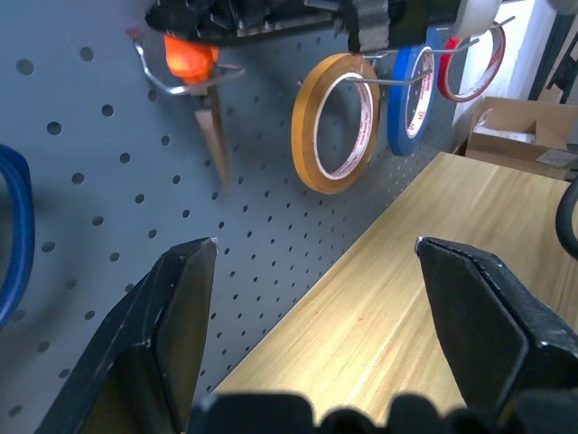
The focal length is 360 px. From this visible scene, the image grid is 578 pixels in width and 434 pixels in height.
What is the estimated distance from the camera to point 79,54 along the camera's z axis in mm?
162

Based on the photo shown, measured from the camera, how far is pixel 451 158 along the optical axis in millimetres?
618

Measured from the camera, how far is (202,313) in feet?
0.29

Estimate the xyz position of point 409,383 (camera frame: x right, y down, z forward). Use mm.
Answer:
(105, 144, 309)

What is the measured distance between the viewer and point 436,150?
0.63 metres

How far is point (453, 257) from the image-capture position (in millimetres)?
87

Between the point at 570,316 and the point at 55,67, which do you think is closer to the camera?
the point at 55,67

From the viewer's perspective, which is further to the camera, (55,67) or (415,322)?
(415,322)

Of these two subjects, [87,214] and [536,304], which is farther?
[87,214]

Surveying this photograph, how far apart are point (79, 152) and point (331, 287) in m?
0.29

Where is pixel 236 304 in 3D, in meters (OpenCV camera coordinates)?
(-0.048, 0.077, 0.324)

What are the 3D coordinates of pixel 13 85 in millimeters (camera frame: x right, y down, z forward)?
(-115, -56, 147)

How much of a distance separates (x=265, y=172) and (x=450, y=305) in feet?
0.71

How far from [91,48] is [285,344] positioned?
284 millimetres

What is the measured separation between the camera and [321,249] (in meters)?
0.41

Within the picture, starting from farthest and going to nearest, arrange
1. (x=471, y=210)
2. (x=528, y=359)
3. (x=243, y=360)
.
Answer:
(x=471, y=210) > (x=243, y=360) > (x=528, y=359)

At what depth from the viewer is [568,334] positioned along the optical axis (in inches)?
2.43

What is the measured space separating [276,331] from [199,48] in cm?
27.3

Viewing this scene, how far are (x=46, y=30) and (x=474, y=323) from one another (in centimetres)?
19.2

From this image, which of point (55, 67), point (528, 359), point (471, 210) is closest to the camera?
point (528, 359)

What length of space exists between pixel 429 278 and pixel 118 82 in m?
0.17

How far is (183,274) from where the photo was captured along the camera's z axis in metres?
0.08

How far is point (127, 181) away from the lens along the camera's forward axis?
199mm
